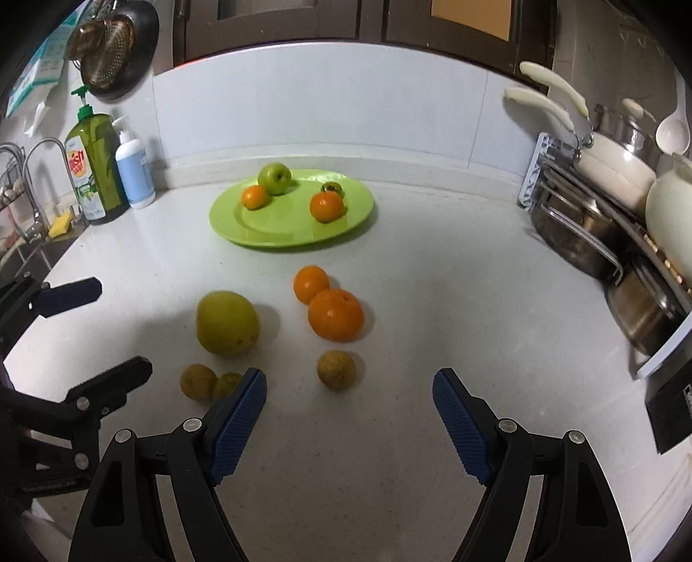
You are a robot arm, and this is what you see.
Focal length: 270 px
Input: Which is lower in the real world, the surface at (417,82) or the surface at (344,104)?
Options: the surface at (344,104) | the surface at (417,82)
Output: the surface at (344,104)
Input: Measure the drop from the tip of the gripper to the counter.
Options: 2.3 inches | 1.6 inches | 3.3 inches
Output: 2.3 inches
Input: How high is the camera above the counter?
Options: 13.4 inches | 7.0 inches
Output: 7.0 inches
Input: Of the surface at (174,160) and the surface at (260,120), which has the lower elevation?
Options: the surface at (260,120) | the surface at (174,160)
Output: the surface at (174,160)
